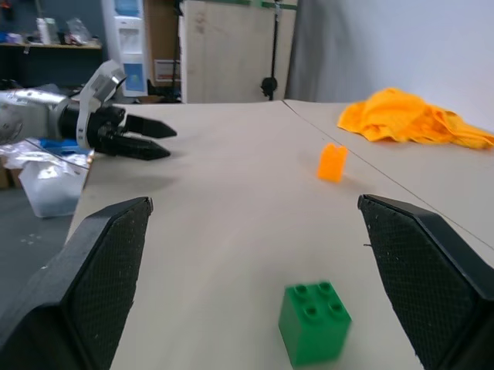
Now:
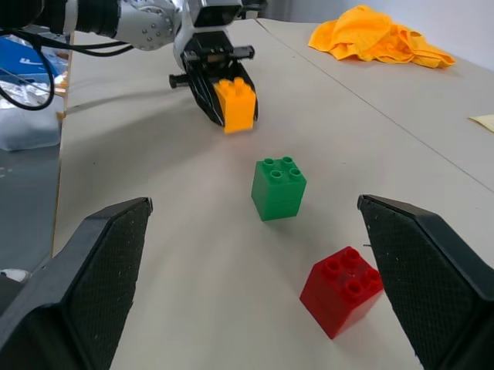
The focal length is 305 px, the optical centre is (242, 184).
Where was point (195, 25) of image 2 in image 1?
moved
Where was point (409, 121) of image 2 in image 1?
[462, 214]
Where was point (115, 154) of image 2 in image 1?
hidden
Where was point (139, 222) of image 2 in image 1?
on the gripper
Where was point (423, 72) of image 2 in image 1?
[466, 153]
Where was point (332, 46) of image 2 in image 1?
[363, 127]
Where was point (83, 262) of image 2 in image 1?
on the gripper
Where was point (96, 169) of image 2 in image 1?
hidden
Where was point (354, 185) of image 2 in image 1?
hidden
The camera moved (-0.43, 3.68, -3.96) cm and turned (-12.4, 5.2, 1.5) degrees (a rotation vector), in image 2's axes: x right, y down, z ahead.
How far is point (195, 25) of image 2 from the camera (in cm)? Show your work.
Match in image 1: it moved, so can't triangulate
Depth by eye ≈ 31.9 cm
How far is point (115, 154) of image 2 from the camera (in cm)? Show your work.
Match in image 1: hidden, so can't triangulate
Depth by eye ≈ 29.1 cm
